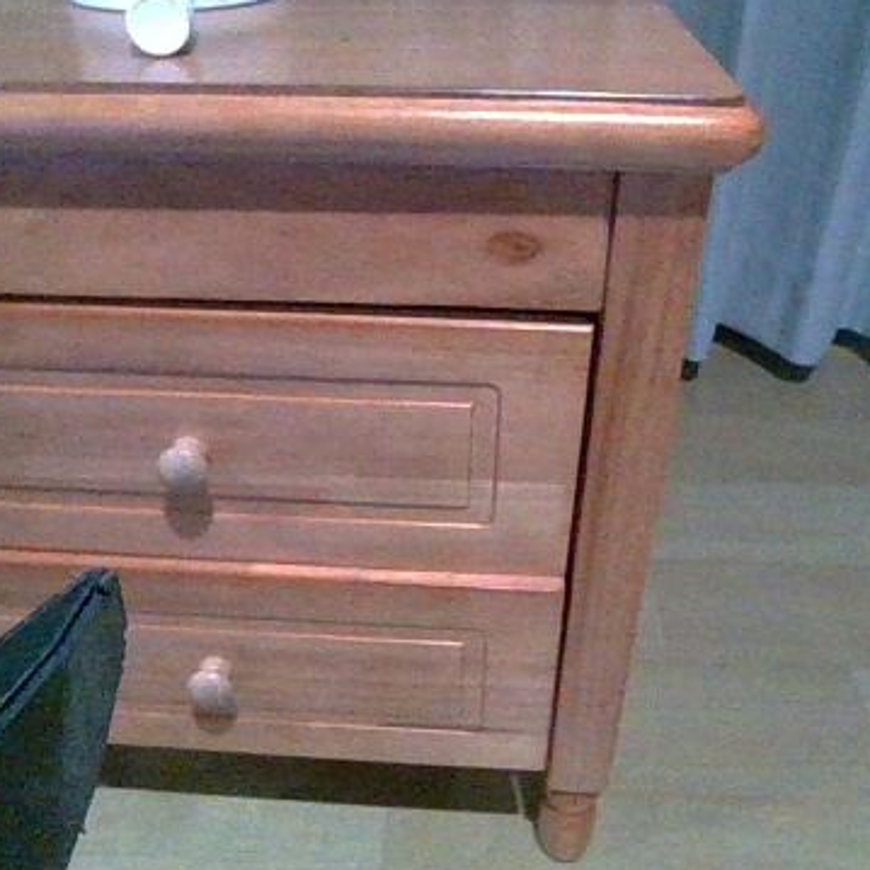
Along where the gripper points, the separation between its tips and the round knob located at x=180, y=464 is 31.6 centimeters.
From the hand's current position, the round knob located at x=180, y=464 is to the left.
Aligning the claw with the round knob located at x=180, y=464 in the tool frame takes 13.3 centimeters left and 19.9 centimeters down.
